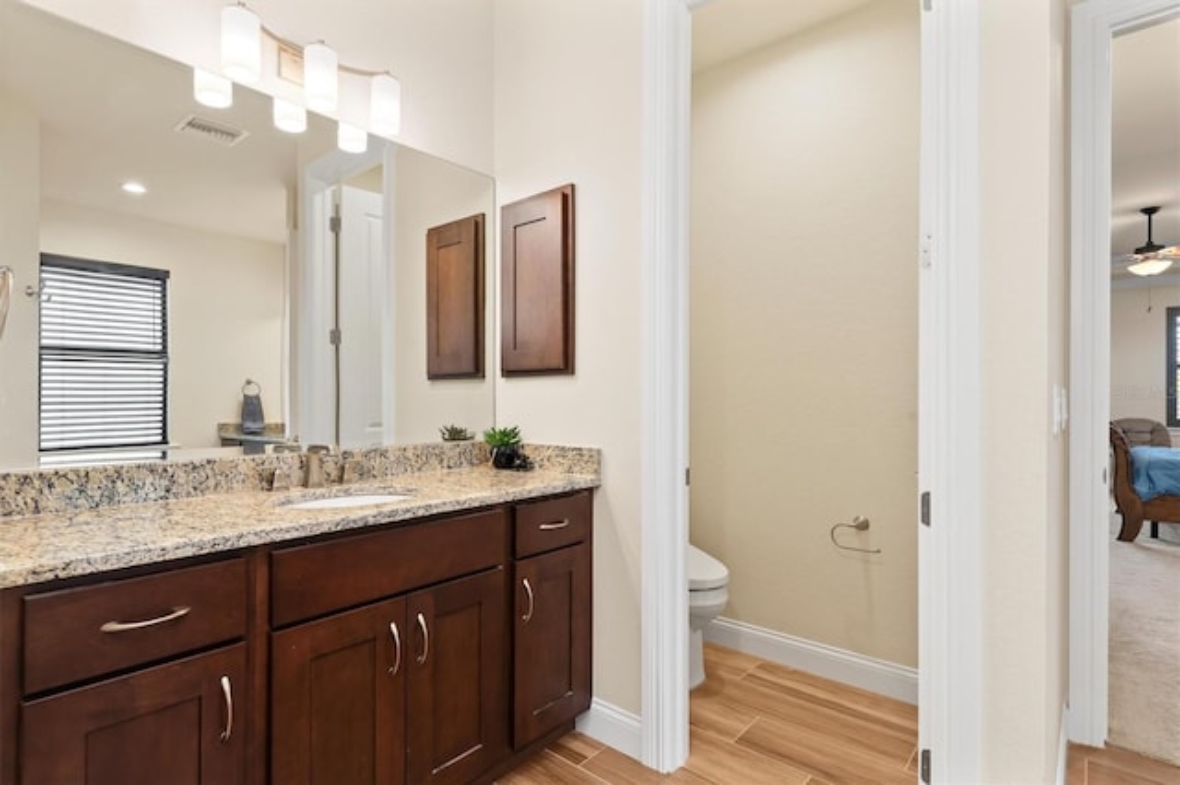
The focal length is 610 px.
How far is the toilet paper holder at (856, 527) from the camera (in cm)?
251.6
